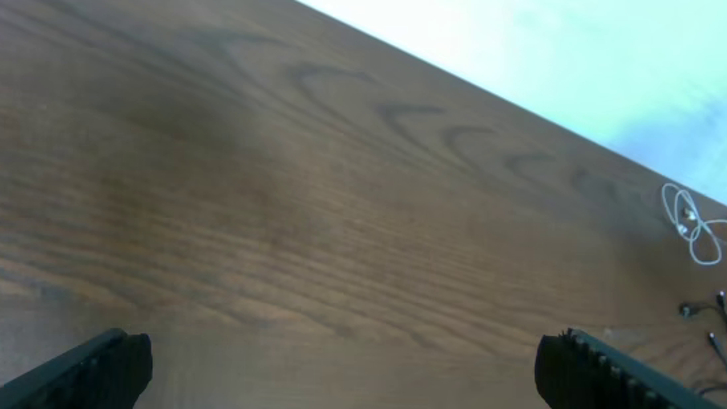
> Give me the depth of the point at (437, 1). [meters]
Approx. 0.474 meters
> Guess how far the point at (488, 259) is from the lens. [meters]
Approx. 0.497 meters
> The point at (584, 225) and the point at (430, 357): which one is nearer to the camera?
The point at (430, 357)
> Compute the depth of the point at (171, 118) in camera coordinates. [meters]
Approx. 0.355 meters
> Depth to the point at (454, 252), please. [meters]
Approx. 0.473 meters
> How far does the point at (293, 128) lie from the point of view of this shot (meters)?
Approx. 0.417 meters
